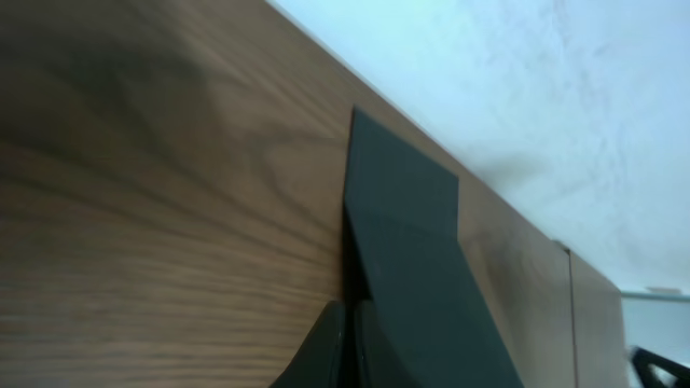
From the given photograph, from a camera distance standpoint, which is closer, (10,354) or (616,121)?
(10,354)

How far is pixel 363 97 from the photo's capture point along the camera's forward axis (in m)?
0.30

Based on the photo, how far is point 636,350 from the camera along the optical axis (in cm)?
31.4

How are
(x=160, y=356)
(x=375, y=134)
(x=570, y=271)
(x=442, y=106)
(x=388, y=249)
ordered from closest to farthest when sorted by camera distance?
(x=160, y=356)
(x=388, y=249)
(x=375, y=134)
(x=442, y=106)
(x=570, y=271)

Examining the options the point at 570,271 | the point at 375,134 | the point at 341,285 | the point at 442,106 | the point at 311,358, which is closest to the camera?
the point at 311,358

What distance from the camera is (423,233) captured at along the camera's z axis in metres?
0.34

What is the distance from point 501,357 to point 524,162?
0.30 meters

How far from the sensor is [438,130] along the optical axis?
0.44 metres

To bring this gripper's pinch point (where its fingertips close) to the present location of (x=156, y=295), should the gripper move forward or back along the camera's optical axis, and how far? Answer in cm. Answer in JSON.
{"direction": "forward", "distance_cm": 6.9}

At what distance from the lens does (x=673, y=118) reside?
0.38 metres

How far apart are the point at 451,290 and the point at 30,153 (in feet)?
1.00

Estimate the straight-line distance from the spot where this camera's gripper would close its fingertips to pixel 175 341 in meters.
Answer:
0.12

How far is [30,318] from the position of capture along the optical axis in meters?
0.13

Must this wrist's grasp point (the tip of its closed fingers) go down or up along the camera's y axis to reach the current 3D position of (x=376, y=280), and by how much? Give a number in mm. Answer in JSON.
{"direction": "down", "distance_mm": 27}

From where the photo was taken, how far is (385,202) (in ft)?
1.02

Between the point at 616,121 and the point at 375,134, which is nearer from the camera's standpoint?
the point at 375,134

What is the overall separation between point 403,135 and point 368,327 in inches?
11.53

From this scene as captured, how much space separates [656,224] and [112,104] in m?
0.95

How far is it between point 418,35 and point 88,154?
25.6 cm

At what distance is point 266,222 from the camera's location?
8.47 inches

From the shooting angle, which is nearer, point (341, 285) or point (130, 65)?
point (130, 65)

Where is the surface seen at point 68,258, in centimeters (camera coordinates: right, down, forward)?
(-11.3, 2.6, 14.0)

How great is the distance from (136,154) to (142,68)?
43 mm

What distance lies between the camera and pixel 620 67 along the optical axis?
12.41 inches

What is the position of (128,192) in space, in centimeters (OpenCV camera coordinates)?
(-10.0, -0.1, 15.9)

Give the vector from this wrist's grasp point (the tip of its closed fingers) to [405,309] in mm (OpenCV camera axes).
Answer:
(42, 49, 155)

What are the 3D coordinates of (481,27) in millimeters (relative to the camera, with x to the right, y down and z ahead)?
(110, -138, 287)
